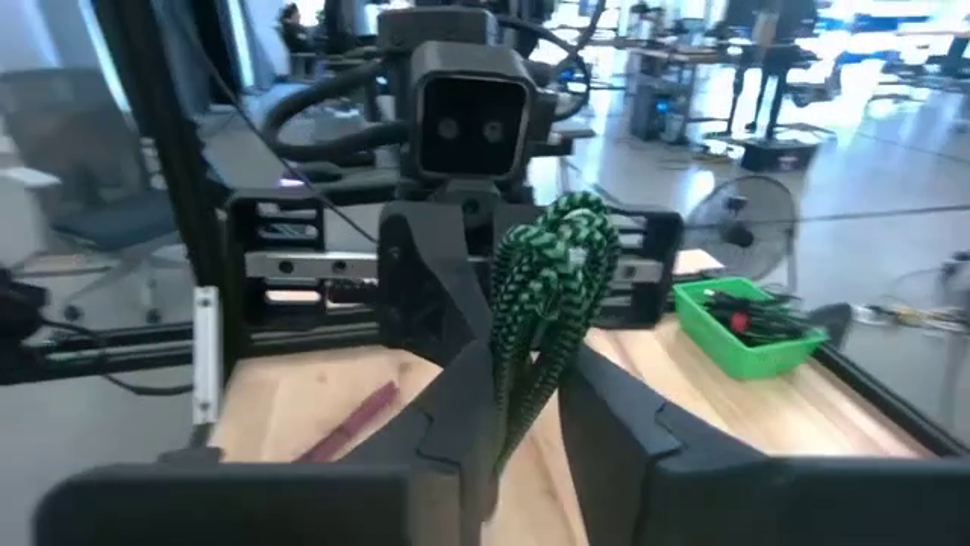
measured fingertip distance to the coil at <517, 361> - 0.01 metres
